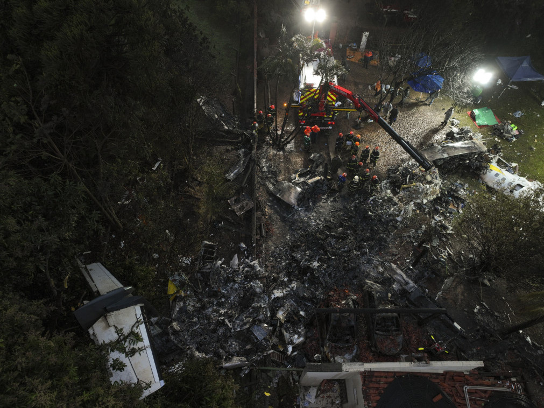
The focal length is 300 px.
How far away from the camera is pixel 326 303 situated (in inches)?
404

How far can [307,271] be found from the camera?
11.2 meters

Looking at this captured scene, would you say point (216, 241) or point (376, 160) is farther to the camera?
point (376, 160)

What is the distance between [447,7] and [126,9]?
62.3 ft

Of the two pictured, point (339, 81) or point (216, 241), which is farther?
point (339, 81)

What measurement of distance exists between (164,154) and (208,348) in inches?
315

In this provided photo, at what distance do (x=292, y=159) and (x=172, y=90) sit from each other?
6.48 metres

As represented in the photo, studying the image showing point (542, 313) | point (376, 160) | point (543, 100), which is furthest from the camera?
point (543, 100)

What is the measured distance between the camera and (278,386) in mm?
9320

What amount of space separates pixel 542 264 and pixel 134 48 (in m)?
14.5

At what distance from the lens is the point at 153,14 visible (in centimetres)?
1108

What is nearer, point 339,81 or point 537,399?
point 537,399

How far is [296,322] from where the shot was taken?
10126 millimetres

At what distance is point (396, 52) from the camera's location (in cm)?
1859

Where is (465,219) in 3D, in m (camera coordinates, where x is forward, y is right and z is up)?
(11.29, 7.19, -0.59)

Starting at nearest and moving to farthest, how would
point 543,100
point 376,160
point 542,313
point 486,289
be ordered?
point 542,313 < point 486,289 < point 376,160 < point 543,100

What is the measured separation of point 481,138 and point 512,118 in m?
3.13

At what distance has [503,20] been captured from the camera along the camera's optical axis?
19.4m

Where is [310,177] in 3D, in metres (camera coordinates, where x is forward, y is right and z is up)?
(14.40, 1.81, 1.26)

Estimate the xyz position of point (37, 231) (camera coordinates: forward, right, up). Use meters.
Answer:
(7.47, -5.79, -0.68)

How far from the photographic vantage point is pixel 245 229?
1246 centimetres

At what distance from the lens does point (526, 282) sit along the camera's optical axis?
416 inches

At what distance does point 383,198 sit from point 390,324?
5.83m
